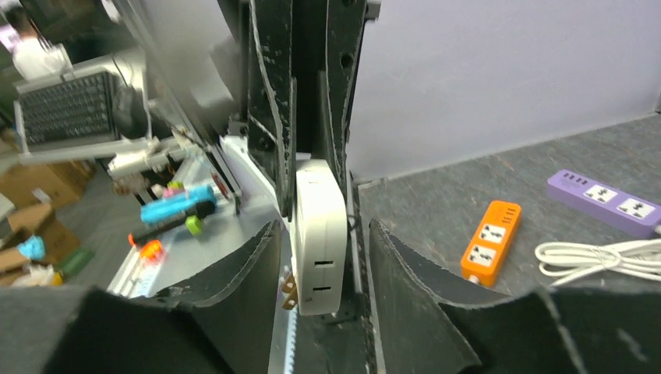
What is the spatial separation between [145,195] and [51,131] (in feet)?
3.349

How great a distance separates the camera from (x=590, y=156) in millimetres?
655

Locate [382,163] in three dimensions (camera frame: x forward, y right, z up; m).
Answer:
(0.842, 0.133, 0.063)

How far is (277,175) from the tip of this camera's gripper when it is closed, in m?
0.035

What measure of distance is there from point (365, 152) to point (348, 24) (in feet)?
2.147

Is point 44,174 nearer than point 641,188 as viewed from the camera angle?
No

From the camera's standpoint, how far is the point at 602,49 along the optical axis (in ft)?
2.218

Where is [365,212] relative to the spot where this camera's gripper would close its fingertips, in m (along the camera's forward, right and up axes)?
(0.573, 0.081, -0.034)

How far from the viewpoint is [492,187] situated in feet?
2.191

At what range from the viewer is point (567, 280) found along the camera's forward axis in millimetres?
473

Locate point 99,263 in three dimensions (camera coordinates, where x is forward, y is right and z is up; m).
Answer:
(2.360, -1.623, -0.534)

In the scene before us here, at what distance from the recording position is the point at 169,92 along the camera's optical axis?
61.4 centimetres

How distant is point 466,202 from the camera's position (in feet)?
2.154

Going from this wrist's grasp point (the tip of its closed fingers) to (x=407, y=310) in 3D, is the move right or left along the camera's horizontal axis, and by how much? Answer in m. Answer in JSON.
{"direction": "right", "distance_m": 0.018}

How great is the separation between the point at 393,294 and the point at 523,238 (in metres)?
0.562

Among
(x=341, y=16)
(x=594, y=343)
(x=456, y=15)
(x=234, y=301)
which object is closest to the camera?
(x=594, y=343)

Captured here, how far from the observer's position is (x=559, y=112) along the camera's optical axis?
0.757 m

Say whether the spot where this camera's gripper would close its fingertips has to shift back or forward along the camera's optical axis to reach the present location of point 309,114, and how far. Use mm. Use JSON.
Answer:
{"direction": "forward", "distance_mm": 40}

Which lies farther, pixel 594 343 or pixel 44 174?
pixel 44 174

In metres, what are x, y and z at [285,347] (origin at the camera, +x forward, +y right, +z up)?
(0.533, -0.069, -0.253)

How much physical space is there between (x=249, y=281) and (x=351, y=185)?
0.732 meters

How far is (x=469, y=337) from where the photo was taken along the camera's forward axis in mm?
49

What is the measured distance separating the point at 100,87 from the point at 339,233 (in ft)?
2.455

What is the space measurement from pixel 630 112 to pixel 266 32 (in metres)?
0.936

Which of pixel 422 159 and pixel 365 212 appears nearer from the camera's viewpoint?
pixel 365 212

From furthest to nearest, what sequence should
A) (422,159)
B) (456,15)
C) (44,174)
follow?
(44,174) → (422,159) → (456,15)

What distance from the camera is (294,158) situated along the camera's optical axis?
0.154 m
